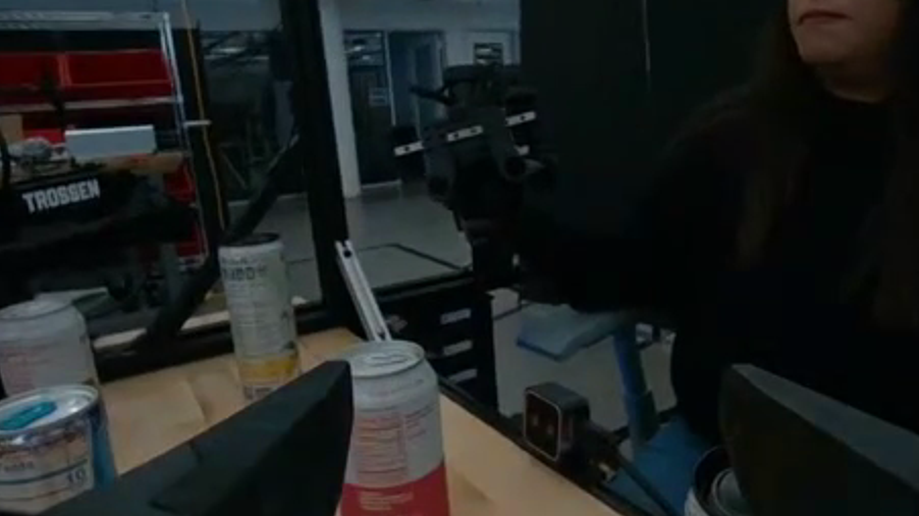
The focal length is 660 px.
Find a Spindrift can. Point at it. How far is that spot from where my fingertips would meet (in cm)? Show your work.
Where the fingertips would meet: at (554, 401), depth ≈ 11.0 cm
Spindrift can: at (255, 278), depth ≈ 58.0 cm
Forward = object depth - fingertip depth = 58.0 - 11.0 = 47.0 cm
Right of the fingertips ≈ -21.9 cm
Down from the fingertips ≈ -2.6 cm
Distance = √(forward² + right² + down²) = √(47.0² + (-21.9)² + (-2.6)²) = 51.9 cm
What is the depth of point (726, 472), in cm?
18.3
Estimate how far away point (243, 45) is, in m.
4.370
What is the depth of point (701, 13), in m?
2.431
